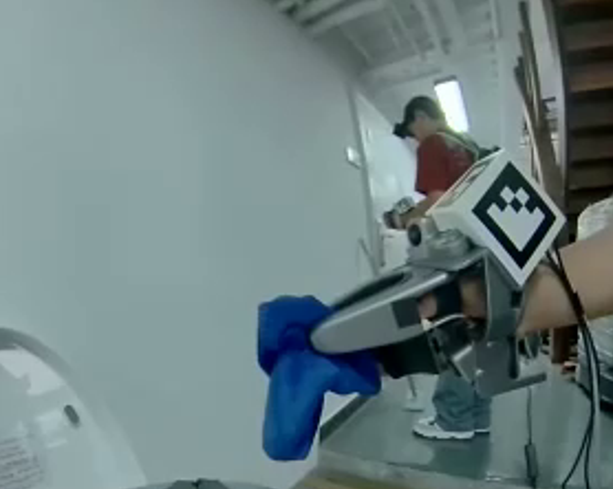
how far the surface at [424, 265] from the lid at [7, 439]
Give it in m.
0.634 metres.
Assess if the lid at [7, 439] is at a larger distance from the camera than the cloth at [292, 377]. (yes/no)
Yes.
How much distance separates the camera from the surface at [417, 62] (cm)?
269.2 centimetres.
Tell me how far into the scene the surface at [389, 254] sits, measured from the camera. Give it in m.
2.558 metres.
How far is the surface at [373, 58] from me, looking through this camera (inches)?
107.0 inches.
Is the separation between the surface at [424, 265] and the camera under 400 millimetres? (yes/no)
Yes.
